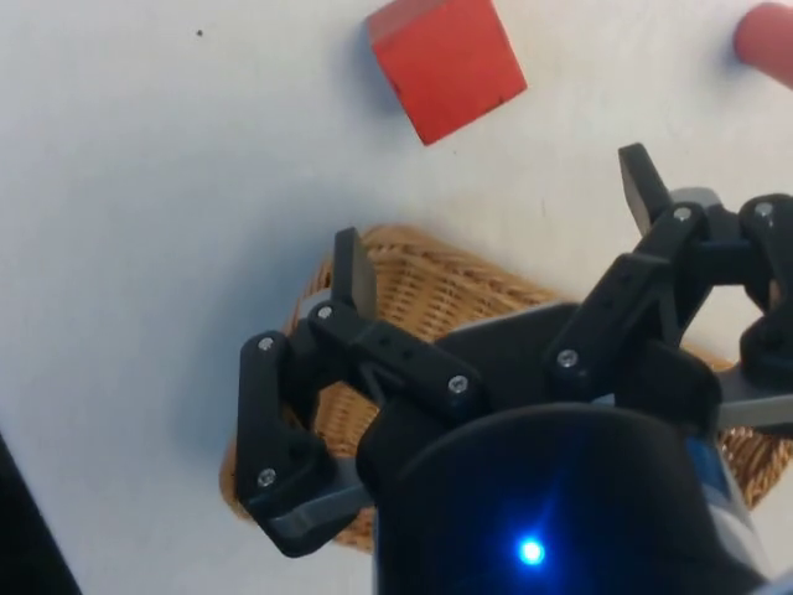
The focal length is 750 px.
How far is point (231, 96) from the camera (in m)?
0.360
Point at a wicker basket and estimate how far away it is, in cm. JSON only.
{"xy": [421, 284], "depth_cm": 40.7}
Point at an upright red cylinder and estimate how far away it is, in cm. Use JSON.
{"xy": [766, 36], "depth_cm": 33.9}
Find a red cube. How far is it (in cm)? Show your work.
Location: (446, 62)
Endpoints: (390, 84), (502, 23)
Size in the image = √((502 − 390)² + (84 − 23)²) = 128 px
Actual size ≈ 5.0 cm
Distance from the camera = focal length × actual size / size in the image = 750 × 5.0 / 128 = 29.3 cm
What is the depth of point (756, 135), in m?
0.389
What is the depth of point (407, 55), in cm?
30.6
